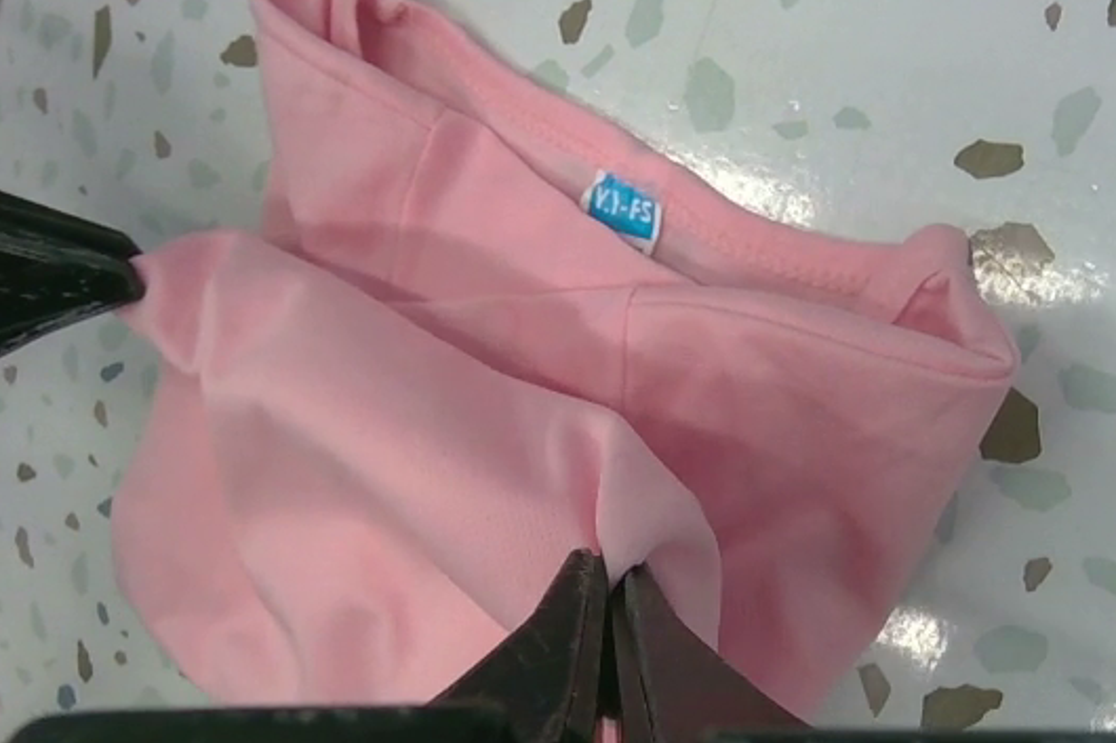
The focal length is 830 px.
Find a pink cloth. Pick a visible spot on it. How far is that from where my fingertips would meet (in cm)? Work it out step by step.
Where the fingertips would meet: at (609, 569), depth: about 14.9 cm
Pink cloth: at (443, 388), depth: about 18.6 cm
Forward = object depth - fingertip depth = 18.6 - 14.9 = 3.7 cm
Right of the fingertips: about -3.8 cm
Down from the fingertips: about -3.6 cm
Distance = sqrt(forward^2 + right^2 + down^2) = sqrt(3.7^2 + (-3.8)^2 + (-3.6)^2) = 6.4 cm
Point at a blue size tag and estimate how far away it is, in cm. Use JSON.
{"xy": [611, 203], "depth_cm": 22.2}
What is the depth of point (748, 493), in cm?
19.8
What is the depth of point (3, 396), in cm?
37.4
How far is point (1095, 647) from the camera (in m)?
0.185
